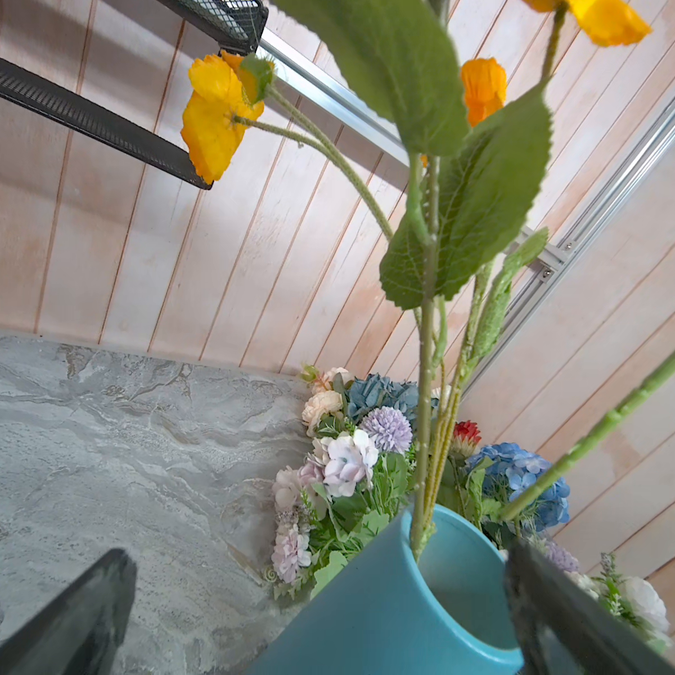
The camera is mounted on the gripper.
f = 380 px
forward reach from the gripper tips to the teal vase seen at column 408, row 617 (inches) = 1.3
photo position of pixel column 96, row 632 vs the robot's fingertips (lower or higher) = lower
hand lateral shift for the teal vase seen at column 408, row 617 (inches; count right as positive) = +1.5
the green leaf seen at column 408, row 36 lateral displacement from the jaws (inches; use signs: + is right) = +0.9
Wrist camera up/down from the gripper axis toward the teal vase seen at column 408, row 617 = down
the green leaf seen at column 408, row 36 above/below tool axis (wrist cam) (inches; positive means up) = +4.3
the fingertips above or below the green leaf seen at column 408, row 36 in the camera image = below
